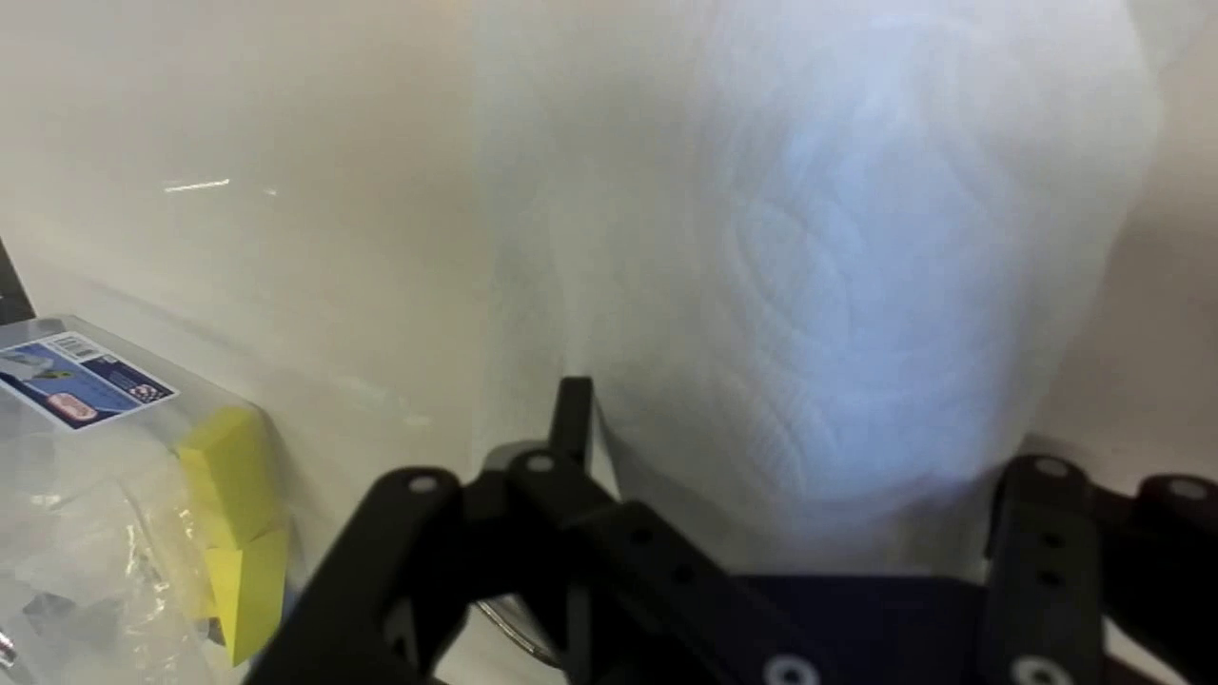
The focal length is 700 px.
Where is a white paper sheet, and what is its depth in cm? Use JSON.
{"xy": [817, 238], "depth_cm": 13.5}
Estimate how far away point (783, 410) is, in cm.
14.4
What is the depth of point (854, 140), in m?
0.126
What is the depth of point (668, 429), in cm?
15.9
